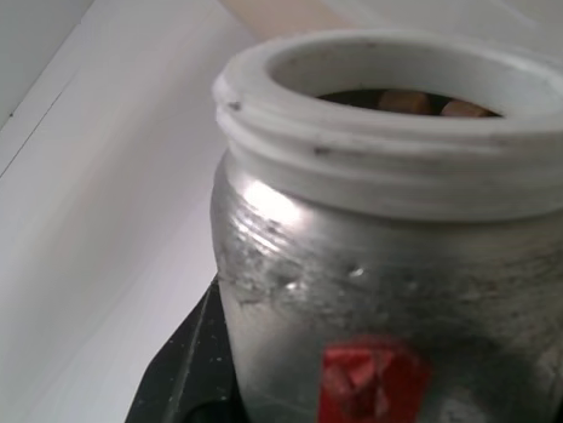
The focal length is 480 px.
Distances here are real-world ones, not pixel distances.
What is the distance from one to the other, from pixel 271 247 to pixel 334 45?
0.090 feet

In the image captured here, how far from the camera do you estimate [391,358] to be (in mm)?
53

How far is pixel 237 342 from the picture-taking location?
58 mm

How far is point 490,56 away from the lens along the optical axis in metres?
0.061

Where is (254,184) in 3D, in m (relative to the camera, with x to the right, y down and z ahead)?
(-0.003, -0.003, 0.055)

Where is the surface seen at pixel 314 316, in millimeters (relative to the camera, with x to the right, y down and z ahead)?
(4, 12, 54)

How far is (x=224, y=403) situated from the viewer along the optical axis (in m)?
0.059

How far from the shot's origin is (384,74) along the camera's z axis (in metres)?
0.064

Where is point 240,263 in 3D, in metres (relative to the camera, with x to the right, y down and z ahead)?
(-0.005, 0.006, 0.056)

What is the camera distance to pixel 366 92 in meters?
0.066

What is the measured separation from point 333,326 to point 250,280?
1.1cm

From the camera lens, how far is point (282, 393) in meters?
0.056

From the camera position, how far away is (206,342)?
0.067 metres

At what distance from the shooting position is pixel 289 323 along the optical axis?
5.4 centimetres
